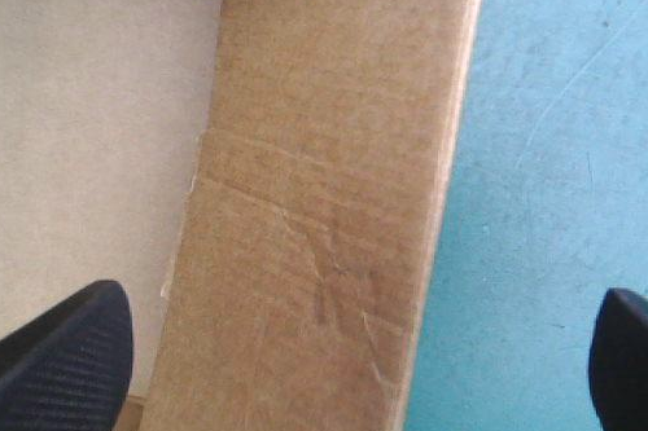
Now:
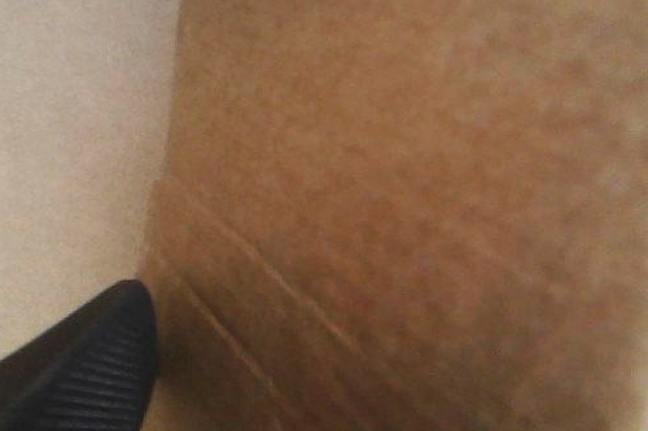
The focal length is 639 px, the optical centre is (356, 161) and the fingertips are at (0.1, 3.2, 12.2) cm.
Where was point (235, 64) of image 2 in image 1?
[257, 49]
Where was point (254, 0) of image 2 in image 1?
[268, 14]
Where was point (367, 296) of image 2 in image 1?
[335, 138]
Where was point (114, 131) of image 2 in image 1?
[189, 127]
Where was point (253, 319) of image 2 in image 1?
[272, 182]
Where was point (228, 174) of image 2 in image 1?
[254, 110]
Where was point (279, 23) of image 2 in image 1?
[283, 22]
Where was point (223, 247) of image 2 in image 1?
[251, 152]
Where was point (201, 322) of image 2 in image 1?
[237, 201]
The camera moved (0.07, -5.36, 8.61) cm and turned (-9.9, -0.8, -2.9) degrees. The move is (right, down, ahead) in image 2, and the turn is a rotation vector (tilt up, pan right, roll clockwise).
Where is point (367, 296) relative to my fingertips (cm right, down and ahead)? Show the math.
Same point in image 1: (335, 138)
Lens distortion: small
Without the rotation = (335, 138) rotated by (9.9, 0.8, 2.9) degrees = (348, 25)
Parallax in y = 25 − 296 = -271 px
Pixels from centre = 25 − 161 = -136 px
Depth = (focal length × move down − pixels from centre × move ahead) ÷ parallax = (639 × (-5.36) − (-136) × 8.61) ÷ (-271) = (-3425.04 − (-1170.96)) ÷ (-271) = -2254.08 ÷ (-271) = 8.3 cm
Right of the camera = (x − centre x) × depth ÷ focal length = (367 − 356) × 8.3 ÷ 639 = 0.1 cm
Down from the camera = (y − centre y) × depth ÷ focal length = (296 − 161) × 8.3 ÷ 639 = 1.8 cm
From the fingertips = (right, down, depth) − fingertips = (0.1, 1.8, 8.3) − (0.1, 3.2, 12.2) = (0.0, -1.4, -3.9) cm
Between the fingers? no
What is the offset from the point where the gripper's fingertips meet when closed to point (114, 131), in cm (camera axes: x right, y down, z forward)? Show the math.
Same point in image 1: (189, 127)
Lens distortion: small
Without the rotation = (189, 127) rotated by (9.9, 0.8, 2.9) degrees = (199, 6)
Parallax in y = 6 − 131 = -125 px
Pixels from centre = 6 − 161 = -155 px
Depth = (focal length × move down − pixels from centre × move ahead) ÷ parallax = (639 × (-5.36) − (-155) × 8.61) ÷ (-125) = (-3425.04 − (-1334.55)) ÷ (-125) = -2090.49 ÷ (-125) = 16.7 cm
Right of the camera = (x − centre x) × depth ÷ focal length = (114 − 356) × 16.7 ÷ 639 = -6.3 cm
Down from the camera = (y − centre y) × depth ÷ focal length = (131 − 161) × 16.7 ÷ 639 = -0.8 cm
From the fingertips = (right, down, depth) − fingertips = (-6.3, -0.8, 16.7) − (0.1, 3.2, 12.2) = (-6.4, -4.0, 4.5) cm
Between the fingers? no
